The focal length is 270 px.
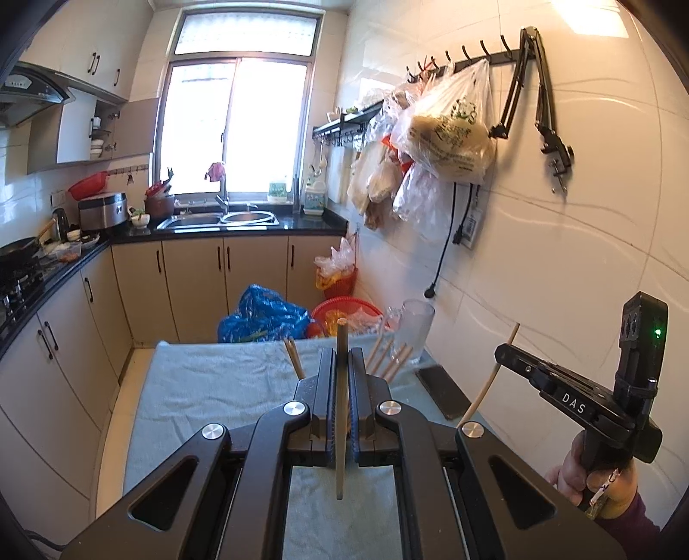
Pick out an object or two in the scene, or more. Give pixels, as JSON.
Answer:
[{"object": "darker chopstick", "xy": [341, 409]}]

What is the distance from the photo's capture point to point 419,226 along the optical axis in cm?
75.9

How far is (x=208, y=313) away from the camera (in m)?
1.460

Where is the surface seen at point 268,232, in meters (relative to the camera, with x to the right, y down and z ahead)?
(-0.411, -0.302, 1.400)

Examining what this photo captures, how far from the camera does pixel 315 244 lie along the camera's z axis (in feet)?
4.997

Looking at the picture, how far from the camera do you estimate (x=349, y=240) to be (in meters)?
1.497

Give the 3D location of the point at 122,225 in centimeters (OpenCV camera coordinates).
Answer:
(-136.7, -38.3, 118.8)

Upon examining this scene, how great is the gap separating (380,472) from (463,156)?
2.209 ft

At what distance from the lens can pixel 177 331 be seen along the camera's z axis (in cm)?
143.1

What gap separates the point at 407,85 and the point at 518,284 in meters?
0.726

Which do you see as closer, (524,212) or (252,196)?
(524,212)

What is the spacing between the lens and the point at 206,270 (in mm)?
1353

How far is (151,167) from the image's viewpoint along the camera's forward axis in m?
1.410

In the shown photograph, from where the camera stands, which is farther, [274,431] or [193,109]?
[193,109]

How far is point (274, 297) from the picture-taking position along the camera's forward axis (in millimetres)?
997

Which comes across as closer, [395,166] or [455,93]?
[455,93]

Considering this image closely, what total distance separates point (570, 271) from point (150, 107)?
2.352 meters

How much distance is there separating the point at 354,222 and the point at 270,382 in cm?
109.5
